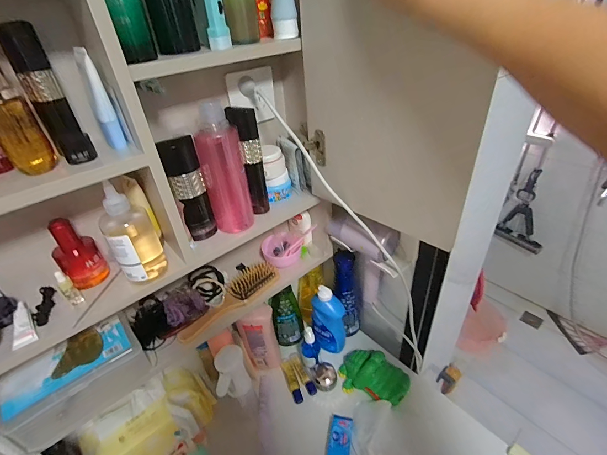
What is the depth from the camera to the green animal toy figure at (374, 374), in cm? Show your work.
Edge pixels: (339, 366), (410, 386)
Actual span across the line of sight ≈ 15.8 cm
Span in pixels = √((410 - 339)² + (386 - 366)²) = 74 px
Focal length ≈ 320 px
Depth = focal length · actual span / span in pixels = 320 · 15.8 / 74 = 68.3 cm
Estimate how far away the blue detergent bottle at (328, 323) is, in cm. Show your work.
Edge pixels: (327, 287), (329, 352)
Actual span across the line of sight ≈ 15.1 cm
Span in pixels = √((329 - 327)² + (352 - 287)²) = 65 px
Depth = focal length · actual span / span in pixels = 320 · 15.1 / 65 = 74.3 cm
